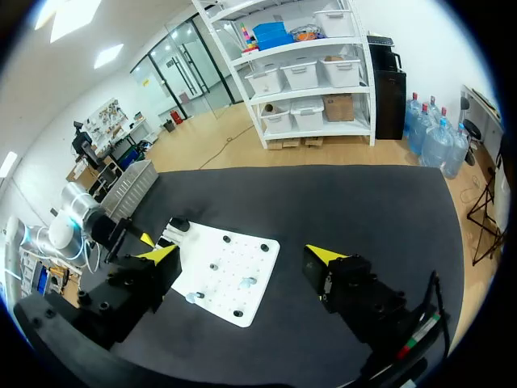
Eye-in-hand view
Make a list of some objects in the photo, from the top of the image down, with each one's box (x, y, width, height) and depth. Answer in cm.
white storage bin: [280, 57, 38, 34], 108.2 cm
white storage bin: [319, 58, 41, 29], 89.0 cm
white storage bin: [245, 64, 40, 31], 124.1 cm
white metal shelf: [250, 78, 121, 27], 108.7 cm
cardboard box: [323, 94, 32, 27], 130.5 cm
white storage bin: [291, 96, 33, 35], 133.9 cm
white storage bin: [260, 103, 33, 30], 153.1 cm
red fire extinguisher: [170, 110, 13, 14], 396.8 cm
white metal shelf: [263, 114, 107, 27], 127.6 cm
gray plastic basket: [101, 160, 57, 62], 52.0 cm
white perforated board: [162, 222, 118, 105], 27.2 cm

